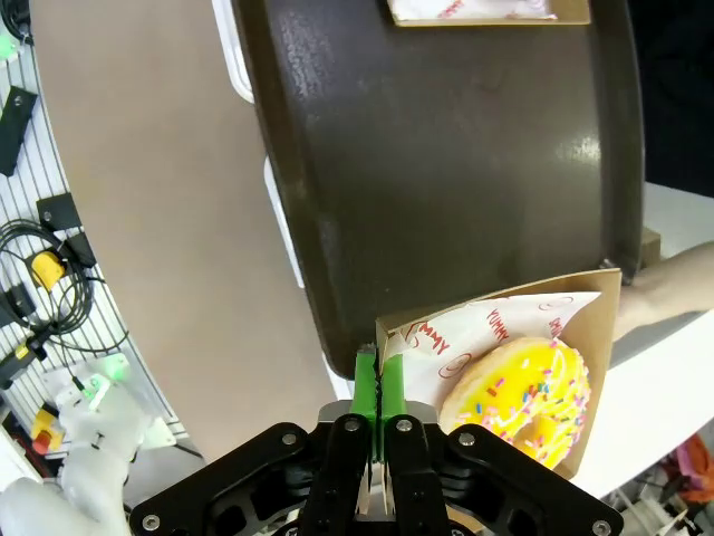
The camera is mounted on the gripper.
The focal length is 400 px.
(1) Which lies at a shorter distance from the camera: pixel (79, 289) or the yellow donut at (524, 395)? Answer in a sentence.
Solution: Pixel (79, 289) and the yellow donut at (524, 395) differ in depth, and the closer of them is the yellow donut at (524, 395).
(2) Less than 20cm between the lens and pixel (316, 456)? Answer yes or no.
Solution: Yes.
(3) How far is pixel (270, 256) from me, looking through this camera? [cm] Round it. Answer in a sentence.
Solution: Looking through the camera, pixel (270, 256) is about 50cm away.
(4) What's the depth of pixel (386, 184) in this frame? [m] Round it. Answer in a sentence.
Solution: From the lens, pixel (386, 184) is about 0.32m away.
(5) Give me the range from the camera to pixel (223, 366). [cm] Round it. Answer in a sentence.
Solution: The distance from the camera to pixel (223, 366) is 55cm.
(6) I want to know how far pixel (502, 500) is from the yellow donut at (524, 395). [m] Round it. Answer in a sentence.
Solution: The straight-line distance between pixel (502, 500) and the yellow donut at (524, 395) is 0.08m.
